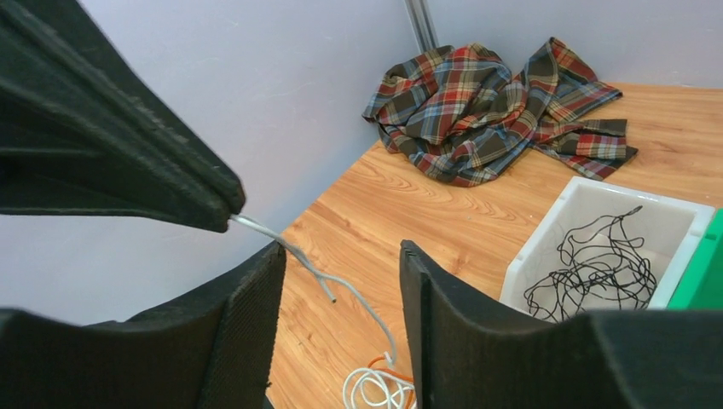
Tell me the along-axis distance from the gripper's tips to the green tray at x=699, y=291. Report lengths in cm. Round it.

~5 cm.

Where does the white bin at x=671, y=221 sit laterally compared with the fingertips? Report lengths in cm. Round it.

30 cm right.

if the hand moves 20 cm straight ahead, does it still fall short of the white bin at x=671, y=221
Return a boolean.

False

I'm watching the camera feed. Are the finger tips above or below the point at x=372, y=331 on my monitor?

Above.

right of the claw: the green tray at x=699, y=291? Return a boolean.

True

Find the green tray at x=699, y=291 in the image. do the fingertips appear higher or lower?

Higher.

